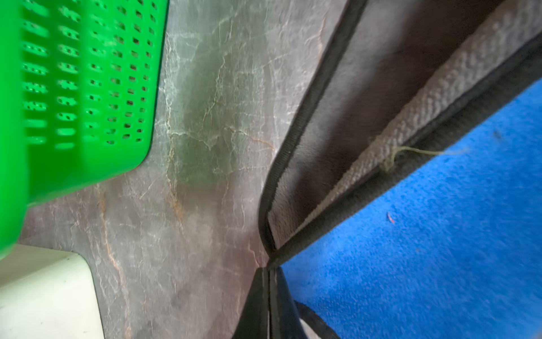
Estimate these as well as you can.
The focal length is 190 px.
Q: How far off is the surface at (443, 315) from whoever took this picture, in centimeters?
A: 10.8 cm.
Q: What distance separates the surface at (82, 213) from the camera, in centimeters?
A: 21.2 cm.
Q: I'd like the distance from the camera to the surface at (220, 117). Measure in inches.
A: 5.6 in.
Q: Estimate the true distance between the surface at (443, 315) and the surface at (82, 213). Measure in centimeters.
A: 32.7 cm.
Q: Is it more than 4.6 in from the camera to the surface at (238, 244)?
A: Yes.
